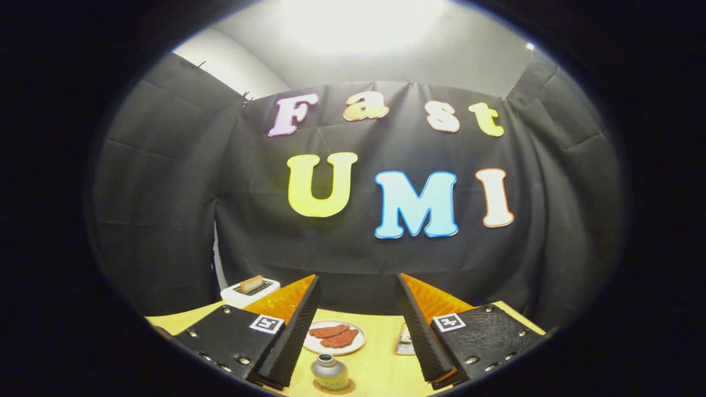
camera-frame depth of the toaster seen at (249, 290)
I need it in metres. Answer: 0.42
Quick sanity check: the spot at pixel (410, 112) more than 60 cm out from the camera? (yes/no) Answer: yes
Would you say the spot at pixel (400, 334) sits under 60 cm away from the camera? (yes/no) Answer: yes
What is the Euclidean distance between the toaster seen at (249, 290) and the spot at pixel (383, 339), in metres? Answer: 0.43
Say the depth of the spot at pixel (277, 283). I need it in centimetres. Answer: 53
